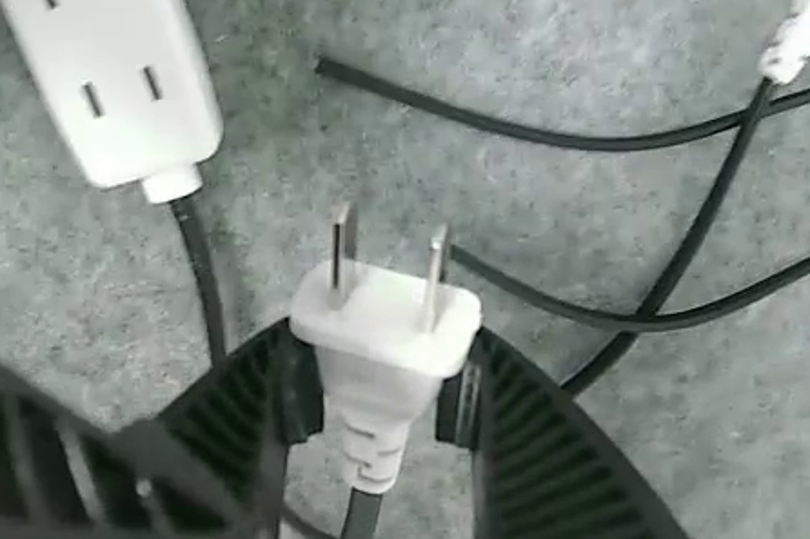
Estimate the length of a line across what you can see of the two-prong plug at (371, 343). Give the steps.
Physical size ≈ 2.3 cm
Endpoints: (292, 303), (442, 380)
Size in pixels = √((442 − 292)² + (380 − 303)²) = 169 px
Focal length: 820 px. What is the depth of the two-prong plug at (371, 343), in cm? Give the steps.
Depth = focal length × physical size ÷ size in pixels = 820 × 2.3 ÷ 169 = 11.2 cm
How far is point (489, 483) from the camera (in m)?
0.094
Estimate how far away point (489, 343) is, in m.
0.118
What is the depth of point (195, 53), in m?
0.166
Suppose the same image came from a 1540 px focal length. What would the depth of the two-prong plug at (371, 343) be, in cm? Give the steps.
Depth = focal length × physical size ÷ size in pixels = 1540 × 2.3 ÷ 169 = 21.0 cm
